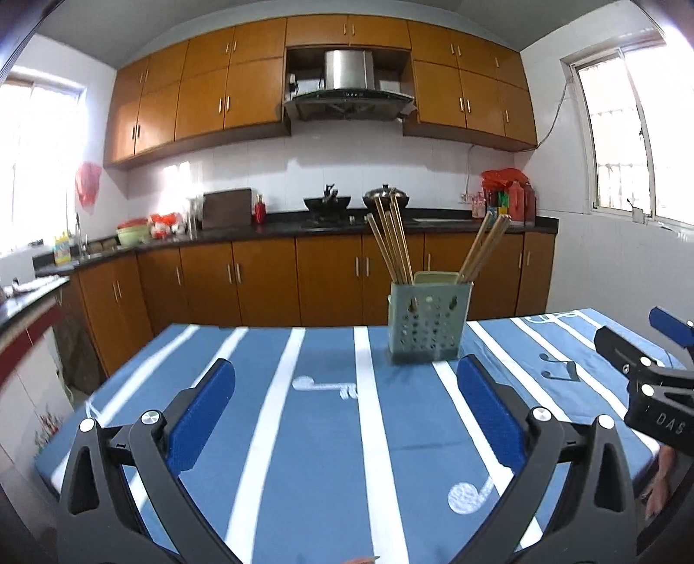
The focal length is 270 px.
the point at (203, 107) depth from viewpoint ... 1.4 metres
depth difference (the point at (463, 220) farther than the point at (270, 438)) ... 1.8 metres
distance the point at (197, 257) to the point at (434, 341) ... 1.5 metres
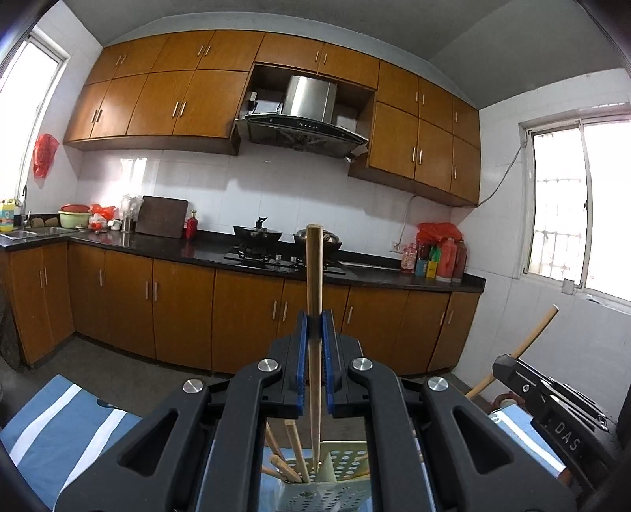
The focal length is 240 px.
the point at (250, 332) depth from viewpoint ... 1.3 metres
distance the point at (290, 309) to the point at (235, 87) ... 1.5 metres
